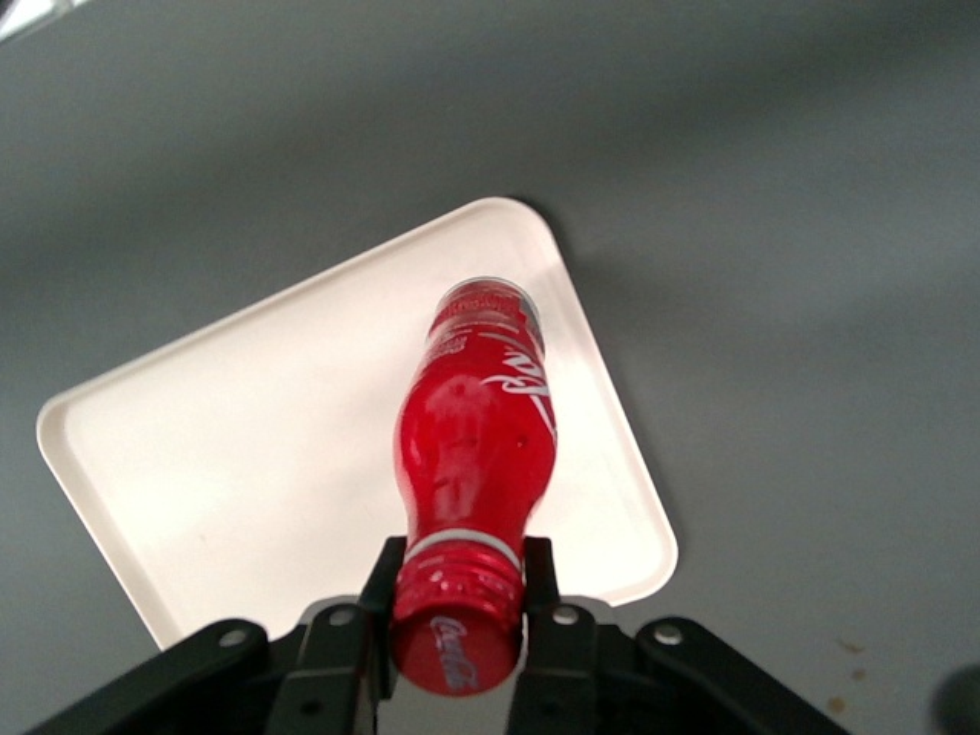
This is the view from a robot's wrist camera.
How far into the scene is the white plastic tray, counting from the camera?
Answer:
39.5cm
